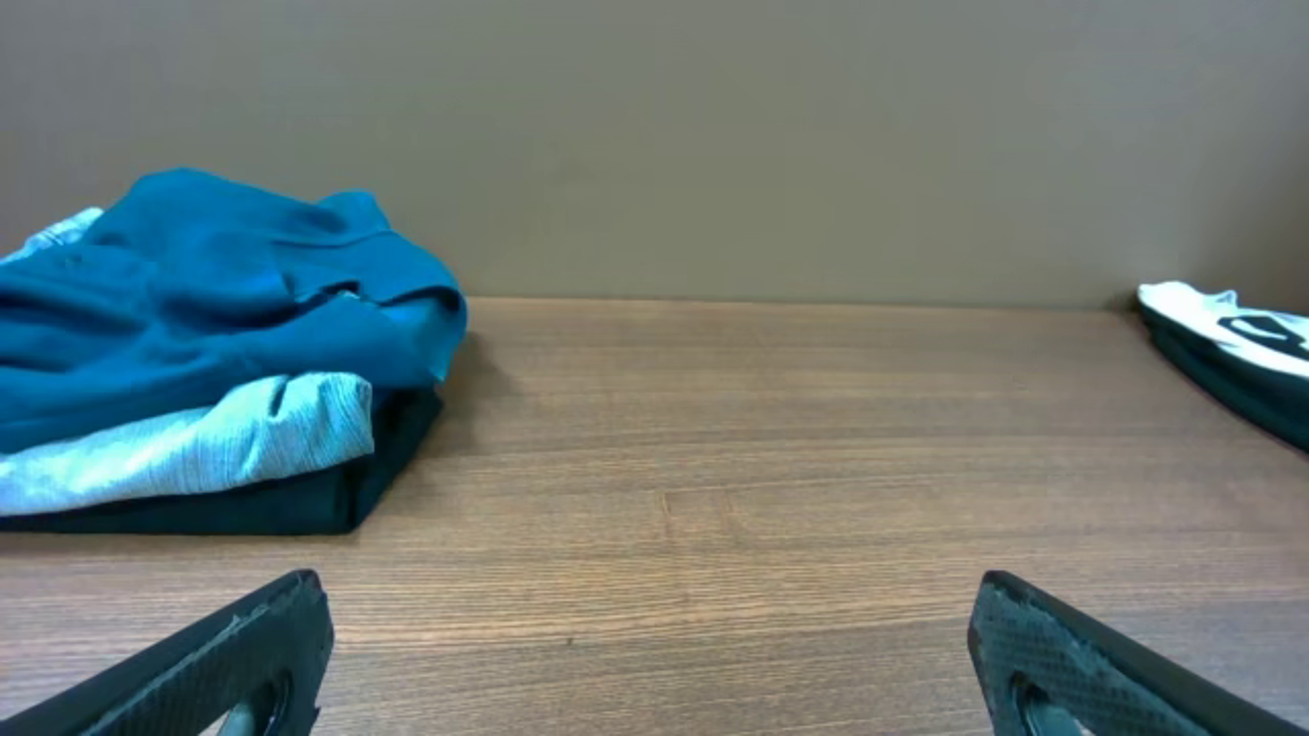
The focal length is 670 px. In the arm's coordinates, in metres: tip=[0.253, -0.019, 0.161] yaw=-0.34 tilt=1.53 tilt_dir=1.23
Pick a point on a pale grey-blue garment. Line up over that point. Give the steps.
Pale grey-blue garment: pixel (289, 426)
Spot straight below the gripper: below the image
Error right in the image ≈ -0.164 m
Error up in the image ≈ 0.190 m
Image right, in the arm's axes = (cos(yaw), sin(yaw)) = (cos(-0.34), sin(-0.34)) = (0.943, -0.333)
Image up, in the arm's axes = (-sin(yaw), cos(yaw)) = (0.333, 0.943)
Move = error right × image right + error up × image up = -0.164 × (0.943, -0.333) + 0.190 × (0.333, 0.943) = (-0.091, 0.234) m
Target = tip + move = (0.253, -0.019) + (-0.091, 0.234) = (0.162, 0.215) m
Length of the move = √((-0.091)² + 0.234²) = 0.251 m
Lined up already (within 0.02 m)? 0.251 ≥ 0.02, so no
